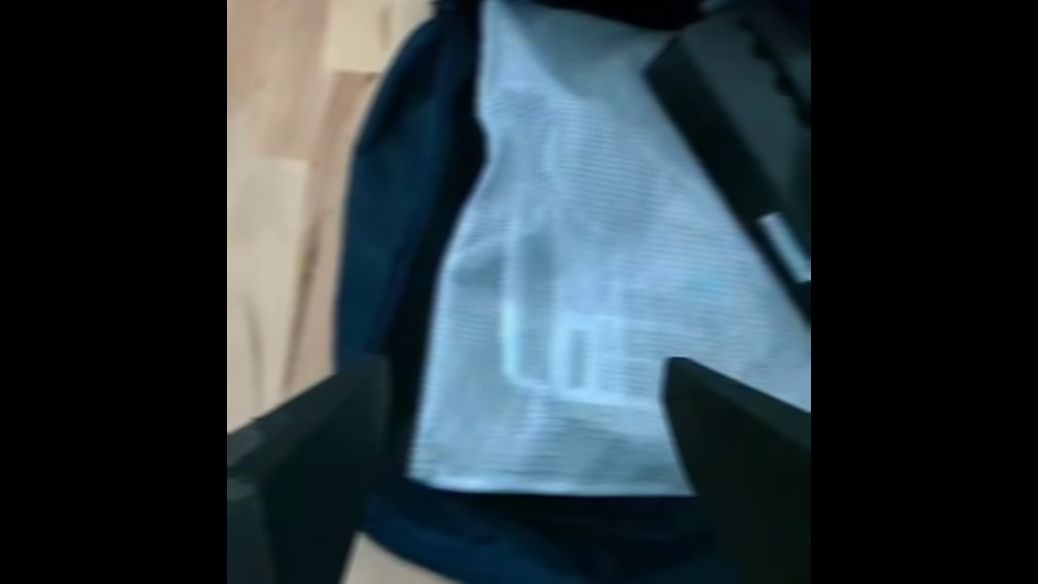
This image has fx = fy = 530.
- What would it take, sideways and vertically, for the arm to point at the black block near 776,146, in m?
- 0.139 m to the right, 0.032 m up
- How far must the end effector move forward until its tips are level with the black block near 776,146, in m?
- 0.180 m
